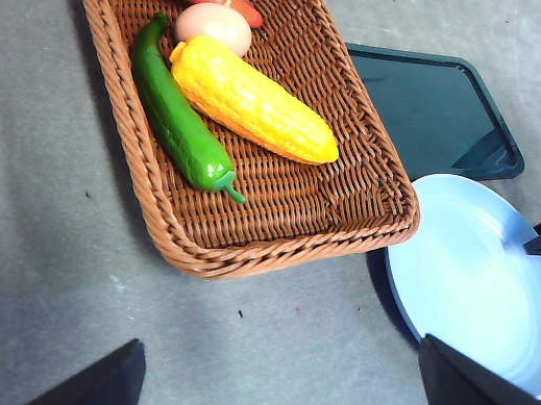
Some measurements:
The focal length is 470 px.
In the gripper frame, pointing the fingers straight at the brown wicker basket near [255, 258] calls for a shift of 1.7 cm to the left and 3.3 cm down.
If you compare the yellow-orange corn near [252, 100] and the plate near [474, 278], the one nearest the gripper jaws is the yellow-orange corn.
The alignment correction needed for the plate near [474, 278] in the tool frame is 16.8 cm to the right and 11.2 cm down.
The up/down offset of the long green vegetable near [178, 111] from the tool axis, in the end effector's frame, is 3.9 cm up.
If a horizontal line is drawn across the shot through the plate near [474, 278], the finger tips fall below it.
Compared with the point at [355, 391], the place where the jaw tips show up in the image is higher.
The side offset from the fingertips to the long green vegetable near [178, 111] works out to 7.0 cm to the left.
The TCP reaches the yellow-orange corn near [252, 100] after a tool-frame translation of 2.3 cm to the left, 4.4 cm up and 23.5 cm forward.
